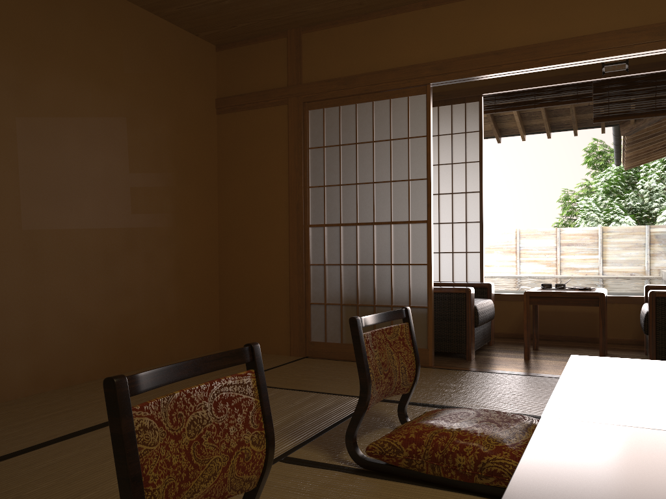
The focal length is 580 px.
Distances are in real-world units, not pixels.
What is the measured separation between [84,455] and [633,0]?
12.2 feet

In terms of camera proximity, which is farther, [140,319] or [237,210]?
[237,210]

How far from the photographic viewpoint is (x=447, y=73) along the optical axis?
386 cm

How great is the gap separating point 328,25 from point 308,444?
10.3 feet

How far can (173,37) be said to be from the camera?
428 cm

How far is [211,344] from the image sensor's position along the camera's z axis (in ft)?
15.3

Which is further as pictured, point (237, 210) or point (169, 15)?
point (237, 210)

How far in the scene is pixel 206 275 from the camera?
4.61 m

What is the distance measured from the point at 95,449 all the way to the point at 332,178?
6264mm

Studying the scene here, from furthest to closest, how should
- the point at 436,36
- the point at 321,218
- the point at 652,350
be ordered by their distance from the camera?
the point at 321,218, the point at 436,36, the point at 652,350

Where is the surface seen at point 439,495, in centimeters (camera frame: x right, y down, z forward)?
(34, 75, 184)

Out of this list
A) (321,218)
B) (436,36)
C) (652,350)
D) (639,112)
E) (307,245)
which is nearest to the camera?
(652,350)

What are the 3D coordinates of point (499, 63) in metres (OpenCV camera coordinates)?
(1.07, -1.27, 3.70)

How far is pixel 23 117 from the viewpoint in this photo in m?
3.20

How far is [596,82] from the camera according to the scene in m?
5.06

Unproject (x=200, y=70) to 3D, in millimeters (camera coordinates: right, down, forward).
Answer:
(-1045, -1505, 4551)

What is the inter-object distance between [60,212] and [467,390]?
259cm

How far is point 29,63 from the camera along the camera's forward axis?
3234 mm

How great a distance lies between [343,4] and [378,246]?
414 centimetres

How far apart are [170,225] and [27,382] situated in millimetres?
1478

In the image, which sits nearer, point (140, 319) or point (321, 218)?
point (140, 319)

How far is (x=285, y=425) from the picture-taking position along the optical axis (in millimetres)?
2616

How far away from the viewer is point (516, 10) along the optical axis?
145 inches
